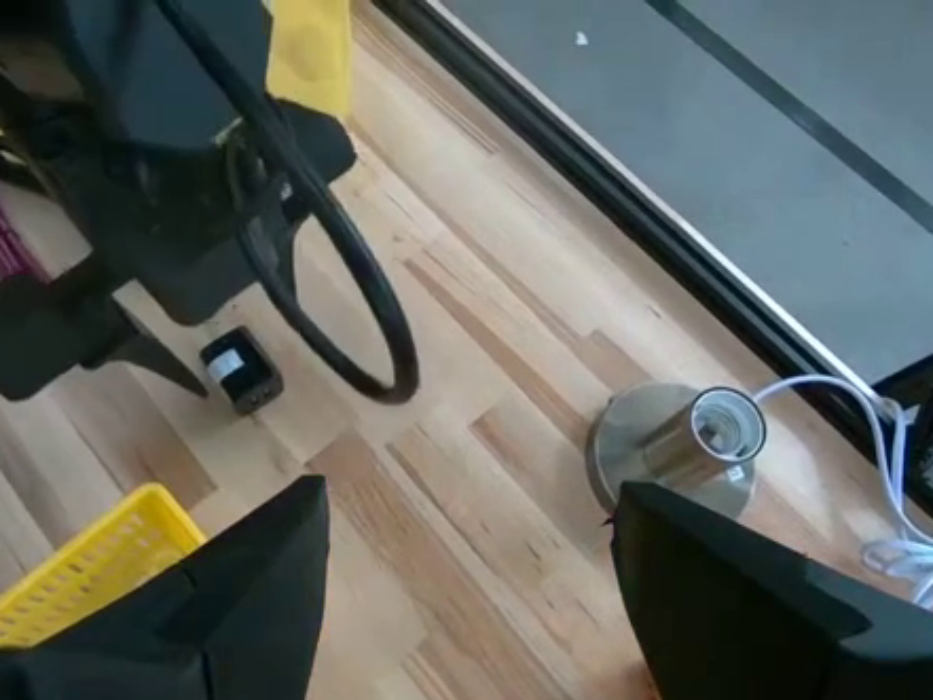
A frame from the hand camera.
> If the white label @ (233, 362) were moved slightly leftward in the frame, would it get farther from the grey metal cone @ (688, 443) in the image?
yes
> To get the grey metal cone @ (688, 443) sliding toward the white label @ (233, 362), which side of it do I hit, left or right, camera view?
right
